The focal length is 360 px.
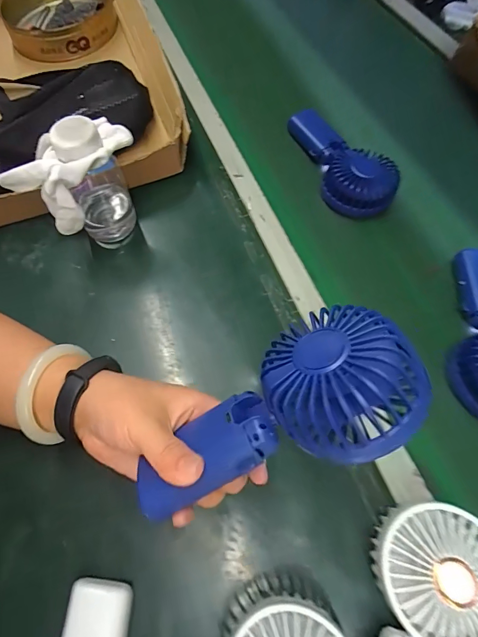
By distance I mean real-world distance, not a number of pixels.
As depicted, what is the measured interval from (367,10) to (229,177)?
0.60 meters

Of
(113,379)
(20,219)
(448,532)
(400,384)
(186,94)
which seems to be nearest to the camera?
(400,384)

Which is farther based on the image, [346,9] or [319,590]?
[346,9]

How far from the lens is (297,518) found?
0.34 meters

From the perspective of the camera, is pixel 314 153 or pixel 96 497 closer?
pixel 96 497

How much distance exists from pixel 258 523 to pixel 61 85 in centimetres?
54.1

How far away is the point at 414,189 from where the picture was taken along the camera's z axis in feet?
2.73

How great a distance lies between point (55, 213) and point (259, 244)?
0.23 meters

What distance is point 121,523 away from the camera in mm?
328

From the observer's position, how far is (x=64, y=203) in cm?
31.7

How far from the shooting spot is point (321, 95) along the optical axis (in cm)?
95.3

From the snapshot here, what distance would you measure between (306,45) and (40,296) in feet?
2.92

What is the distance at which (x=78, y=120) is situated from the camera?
0.29 m

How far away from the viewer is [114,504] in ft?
1.09

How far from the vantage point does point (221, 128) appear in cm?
48.9

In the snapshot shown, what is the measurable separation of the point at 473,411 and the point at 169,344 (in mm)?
294

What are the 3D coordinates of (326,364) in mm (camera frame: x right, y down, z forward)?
(45, 22, 213)

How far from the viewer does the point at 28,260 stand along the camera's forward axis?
39.8 centimetres

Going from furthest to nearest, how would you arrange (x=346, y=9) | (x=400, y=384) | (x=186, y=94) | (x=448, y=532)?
(x=346, y=9) > (x=186, y=94) > (x=448, y=532) > (x=400, y=384)

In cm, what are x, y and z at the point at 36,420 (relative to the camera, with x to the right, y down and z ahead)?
(-15.7, 7.4, 26.9)

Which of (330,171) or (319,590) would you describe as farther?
(330,171)

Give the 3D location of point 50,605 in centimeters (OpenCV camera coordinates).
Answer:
(-15.5, 22.5, 30.5)

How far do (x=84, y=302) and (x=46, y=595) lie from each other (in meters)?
0.25
